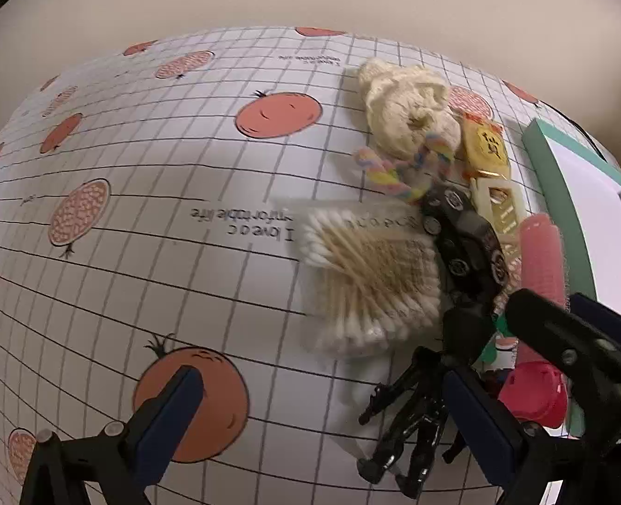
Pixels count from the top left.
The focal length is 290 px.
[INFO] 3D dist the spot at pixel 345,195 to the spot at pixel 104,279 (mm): 166
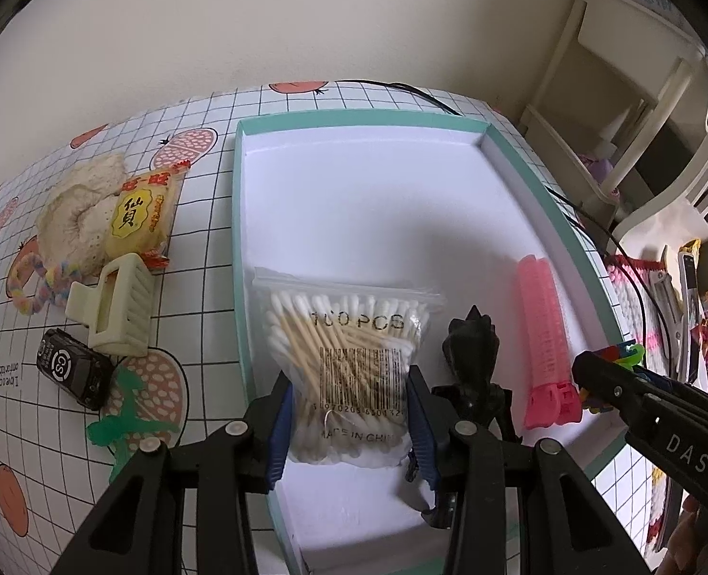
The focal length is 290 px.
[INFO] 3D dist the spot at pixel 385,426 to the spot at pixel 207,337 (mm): 101
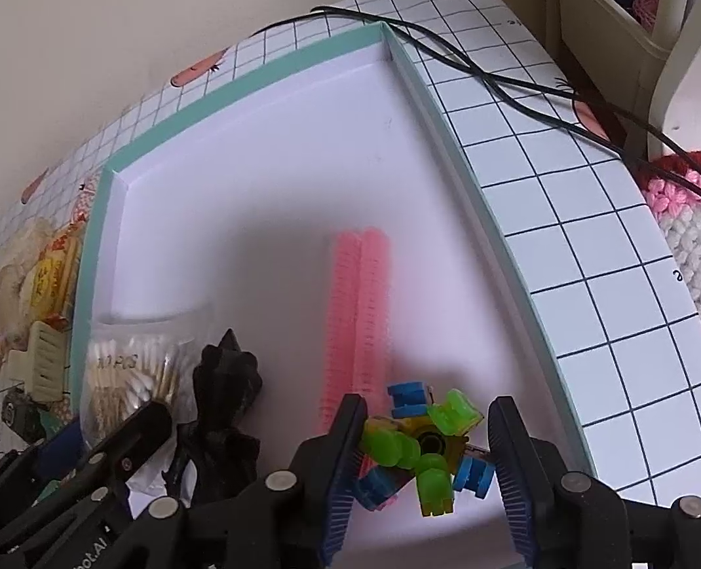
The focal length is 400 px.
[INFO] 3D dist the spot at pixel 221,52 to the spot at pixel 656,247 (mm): 385
